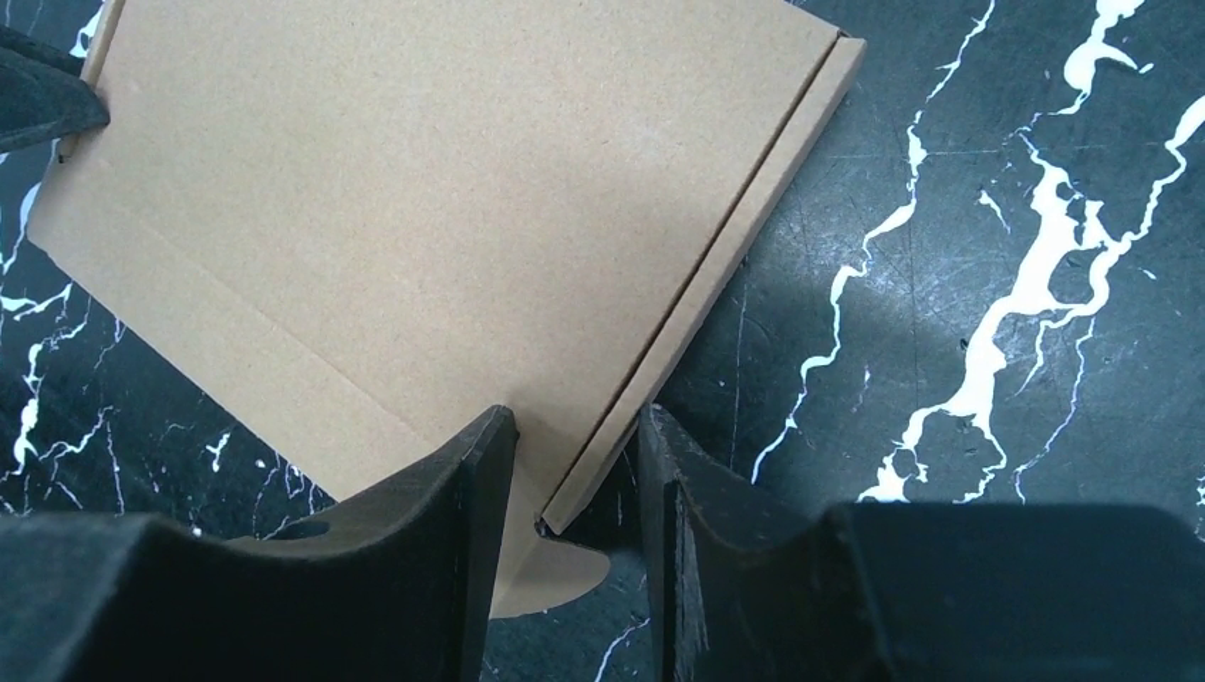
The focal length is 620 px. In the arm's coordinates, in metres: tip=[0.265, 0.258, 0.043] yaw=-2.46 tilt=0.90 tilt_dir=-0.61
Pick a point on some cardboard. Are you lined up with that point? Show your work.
Cardboard: at (408, 206)
Spot straight below the gripper: (571, 420)
Error right in the picture ≈ -0.043 m
Error up in the picture ≈ 0.054 m
Picture right, in the arm's axes = (cos(yaw), sin(yaw)) = (cos(-2.46), sin(-2.46)) = (-0.777, -0.630)
Picture up, in the arm's axes = (-sin(yaw), cos(yaw)) = (0.630, -0.777)
Move = error right × picture right + error up × picture up = -0.043 × (-0.777, -0.630) + 0.054 × (0.630, -0.777) = (0.067, -0.015) m
Goal = tip + move = (0.265, 0.258) + (0.067, -0.015) = (0.332, 0.243) m
Distance to move = √(0.067² + (-0.015)²) = 0.069 m
Lined up (within 0.02 m)? 0.069 ≥ 0.02, so no
